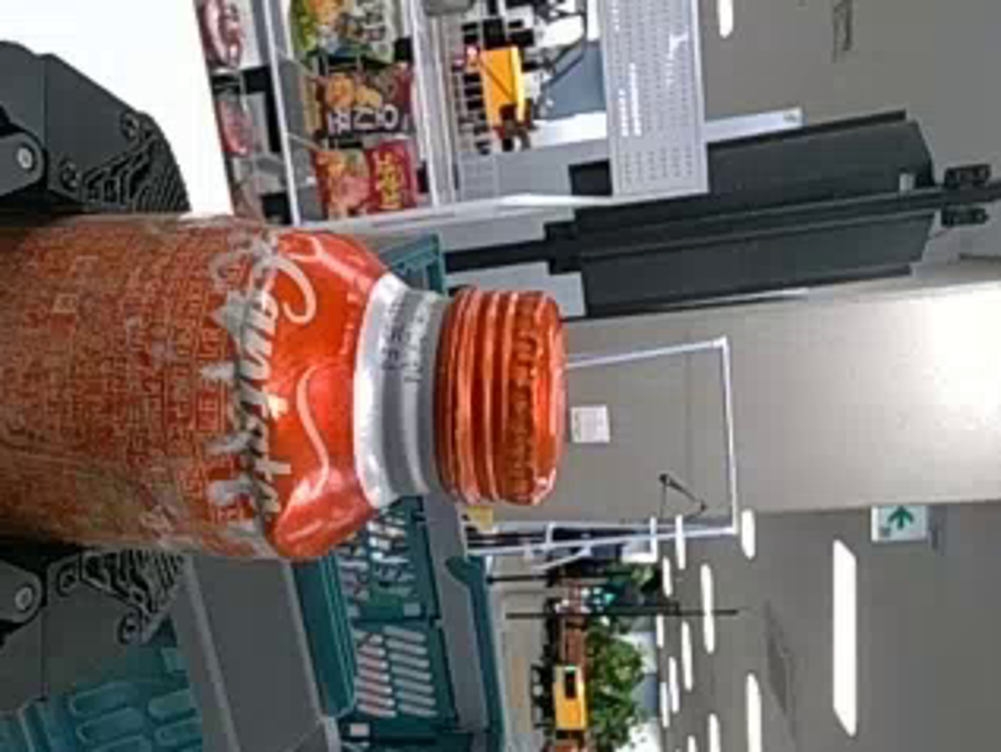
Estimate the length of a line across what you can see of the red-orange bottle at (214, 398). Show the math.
Real size ≈ 6.3 cm
Edges: (203, 551), (228, 217)
Apparent size = √((228 − 203)² + (551 − 217)²) = 335 px
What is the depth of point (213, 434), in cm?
11.4
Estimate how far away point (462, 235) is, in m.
2.24
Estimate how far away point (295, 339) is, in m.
0.12
